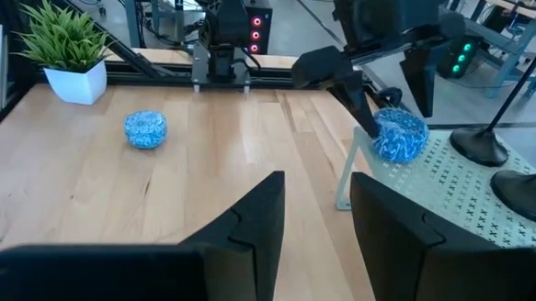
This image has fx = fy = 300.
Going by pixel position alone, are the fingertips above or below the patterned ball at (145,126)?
Below.

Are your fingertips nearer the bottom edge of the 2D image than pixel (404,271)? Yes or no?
No.

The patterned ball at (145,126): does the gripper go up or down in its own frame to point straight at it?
Down.

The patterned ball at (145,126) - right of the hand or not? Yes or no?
No.

